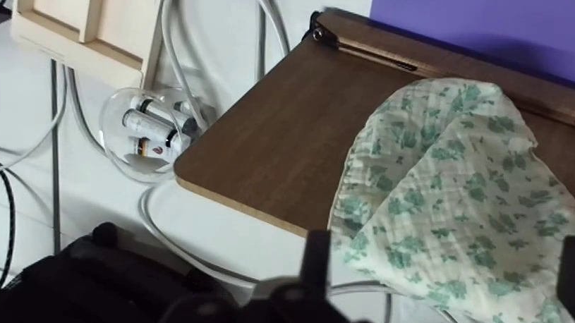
Question: i need the depth for the rack at pixel (x=280, y=134)
Answer: Around 43.9 cm.

Question: Is it the point at (x=15, y=111) or the point at (x=482, y=10) that's closer to the camera?
Answer: The point at (x=482, y=10).

Question: The point at (x=291, y=69) and the point at (x=7, y=58): which one is nearer to the camera?
Answer: The point at (x=291, y=69).

Question: camera to the point at (x=182, y=35) distance pls
Answer: Around 66.8 cm.

Question: What's the camera's distance to the point at (x=119, y=52)?
Answer: Around 70.0 cm.

Question: please estimate depth for the point at (x=82, y=154)
Answer: Around 80.1 cm.

